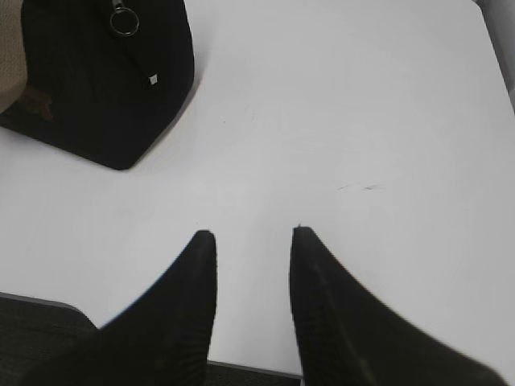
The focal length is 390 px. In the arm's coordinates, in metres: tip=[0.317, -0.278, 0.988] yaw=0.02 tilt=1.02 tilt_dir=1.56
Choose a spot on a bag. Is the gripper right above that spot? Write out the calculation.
Bag: at (104, 81)
Where the gripper would land: (239, 374)
Error right in the picture ≈ -0.118 m
Error up in the picture ≈ 0.213 m
Picture right, in the arm's axes = (cos(yaw), sin(yaw)) = (cos(0.02), sin(0.02)) = (1.000, 0.020)
Picture up, in the arm's axes = (-sin(yaw), cos(yaw)) = (-0.020, 1.000)
Move = error right × picture right + error up × picture up = -0.118 × (1.000, 0.020) + 0.213 × (-0.020, 1.000) = (-0.122, 0.211) m
Target = tip + move = (0.317, -0.278) + (-0.122, 0.211) = (0.195, -0.067) m
Distance to move = √((-0.122)² + 0.211²) = 0.244 m
Lined up (within 0.02 m)? 0.244 ≥ 0.02, so no
